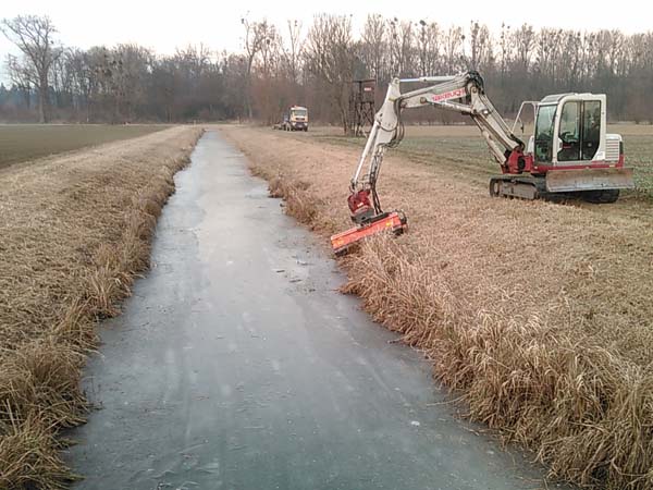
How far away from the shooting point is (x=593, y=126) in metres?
13.7

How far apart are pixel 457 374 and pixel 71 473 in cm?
358

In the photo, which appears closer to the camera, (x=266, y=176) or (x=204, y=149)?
(x=266, y=176)

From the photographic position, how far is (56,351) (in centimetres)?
595

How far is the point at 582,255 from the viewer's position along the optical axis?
7867 mm

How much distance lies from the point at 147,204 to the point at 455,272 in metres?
9.86

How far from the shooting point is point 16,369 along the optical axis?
550cm

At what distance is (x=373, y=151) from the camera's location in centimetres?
1074

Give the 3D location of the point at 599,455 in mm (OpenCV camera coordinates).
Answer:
(1998, 1543, 4379)

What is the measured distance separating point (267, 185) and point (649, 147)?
2375cm

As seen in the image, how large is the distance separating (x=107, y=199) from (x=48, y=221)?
390 cm

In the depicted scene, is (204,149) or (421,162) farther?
(204,149)

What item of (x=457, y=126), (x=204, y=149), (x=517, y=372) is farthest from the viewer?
(x=457, y=126)

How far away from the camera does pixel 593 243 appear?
27.4 ft

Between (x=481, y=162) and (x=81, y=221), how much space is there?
18.0 m

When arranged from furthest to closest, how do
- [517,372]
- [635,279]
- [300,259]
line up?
[300,259]
[635,279]
[517,372]

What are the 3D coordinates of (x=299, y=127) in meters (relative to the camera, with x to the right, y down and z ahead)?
(-2.87, -12.59, 64.31)

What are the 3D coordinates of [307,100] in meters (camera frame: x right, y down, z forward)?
(-2.46, -18.64, 77.25)

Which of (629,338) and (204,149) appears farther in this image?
(204,149)

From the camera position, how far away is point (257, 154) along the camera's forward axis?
115 ft

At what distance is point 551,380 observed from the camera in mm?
5074

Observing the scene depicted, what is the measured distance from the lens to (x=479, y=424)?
5277 mm

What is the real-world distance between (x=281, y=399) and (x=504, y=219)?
6.18 metres
